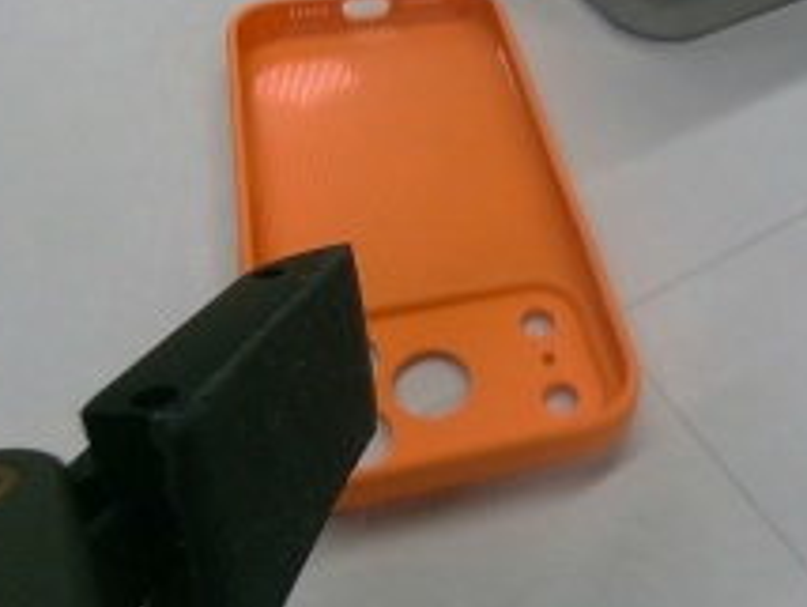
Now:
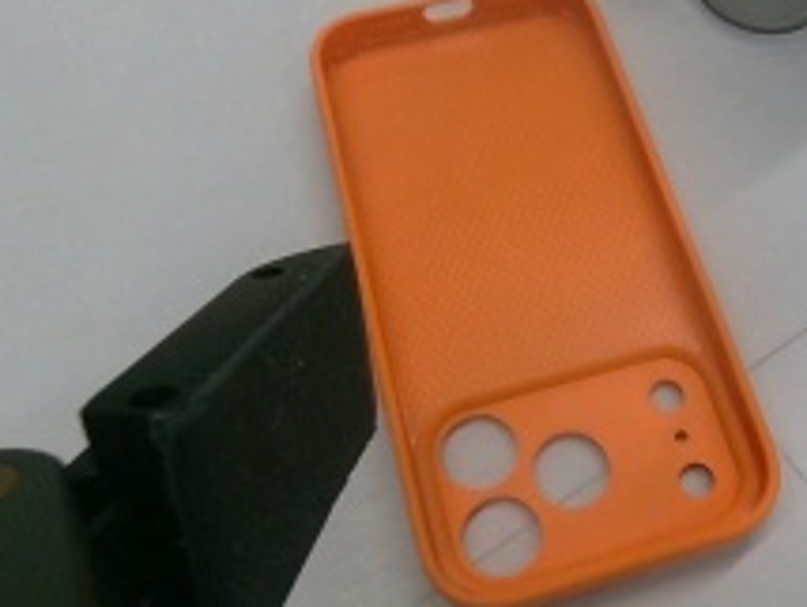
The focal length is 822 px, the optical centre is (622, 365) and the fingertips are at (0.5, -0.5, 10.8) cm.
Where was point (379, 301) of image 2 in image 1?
[260, 237]
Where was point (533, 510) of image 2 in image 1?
[388, 420]
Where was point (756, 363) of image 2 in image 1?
[631, 304]
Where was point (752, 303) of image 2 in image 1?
[630, 255]
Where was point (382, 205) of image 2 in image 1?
[277, 160]
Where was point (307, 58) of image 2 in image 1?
[224, 34]
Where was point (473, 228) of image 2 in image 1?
[363, 180]
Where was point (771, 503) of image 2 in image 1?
[627, 411]
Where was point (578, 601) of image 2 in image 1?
[423, 508]
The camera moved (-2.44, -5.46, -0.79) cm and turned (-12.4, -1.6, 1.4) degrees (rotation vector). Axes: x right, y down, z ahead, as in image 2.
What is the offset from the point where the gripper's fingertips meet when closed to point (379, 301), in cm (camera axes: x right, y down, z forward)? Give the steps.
In image 1: (260, 237)
Lens distortion: small
Corrected for the turn = (260, 237) rotated by (12.4, 1.6, -1.4) degrees = (262, 58)
Disparity in y = 58 - 301 = -243 px
Pixels from centre = 58 - 365 = -307 px
Depth = (focal length × move down - pixels from centre × move ahead) / disparity = (822 × (-5.46) - (-307) × (-0.79)) / (-243) = (-4488.12 - 242.53) / (-243) = -4730.65 / (-243) = 19.5 cm
Right of the camera = (x - centre x) × depth / focal length = (379 - 622) × 19.5 / 822 = -5.8 cm
Down from the camera = (y - centre y) × depth / focal length = (301 - 365) × 19.5 / 822 = -1.5 cm
From the fingertips = (right, down, depth) - fingertips = (-5.8, -1.5, 19.5) - (0.5, -0.5, 10.8) = (-6.3, -1.0, 8.7) cm
If I closed now, would that point be between the fingertips? no
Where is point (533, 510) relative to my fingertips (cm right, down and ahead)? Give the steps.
In image 1: (388, 420)
Lens distortion: small
Corrected for the turn = (388, 420) rotated by (12.4, 1.6, -1.4) degrees = (410, 247)
Disparity in y = 247 - 510 = -263 px
Pixels from centre = 247 - 365 = -118 px
Depth = (focal length × move down - pixels from centre × move ahead) / disparity = (822 × (-5.46) - (-118) × (-0.79)) / (-263) = (-4488.12 - 93.22) / (-263) = -4581.34 / (-263) = 17.4 cm
Right of the camera = (x - centre x) × depth / focal length = (533 - 622) × 17.4 / 822 = -1.9 cm
Down from the camera = (y - centre y) × depth / focal length = (510 - 365) × 17.4 / 822 = 3.1 cm
From the fingertips = (right, down, depth) - fingertips = (-1.9, 3.1, 17.4) - (0.5, -0.5, 10.8) = (-2.4, 3.6, 6.6) cm
If I closed now, would that point be between the fingertips? no
